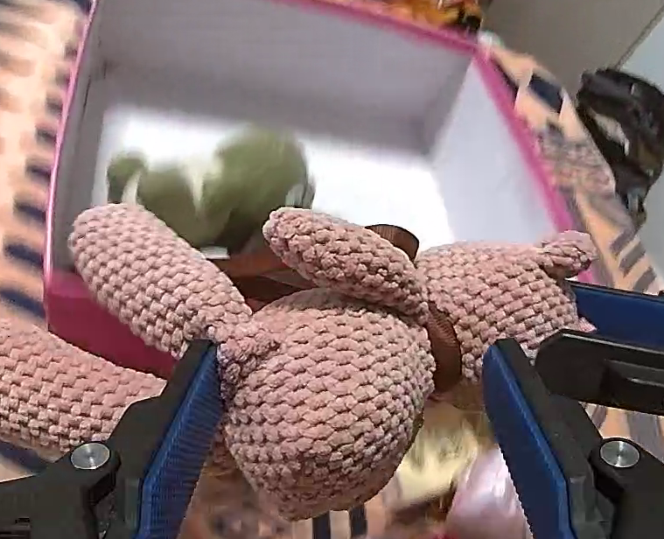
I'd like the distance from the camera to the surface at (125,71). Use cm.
Approx. 36.4 cm
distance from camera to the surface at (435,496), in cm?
Approx. 28.0 cm
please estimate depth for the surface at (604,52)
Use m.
Approx. 1.749 m
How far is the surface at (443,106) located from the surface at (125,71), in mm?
Approx. 262 mm
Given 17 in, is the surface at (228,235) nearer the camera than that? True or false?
True
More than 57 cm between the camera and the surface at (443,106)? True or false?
False
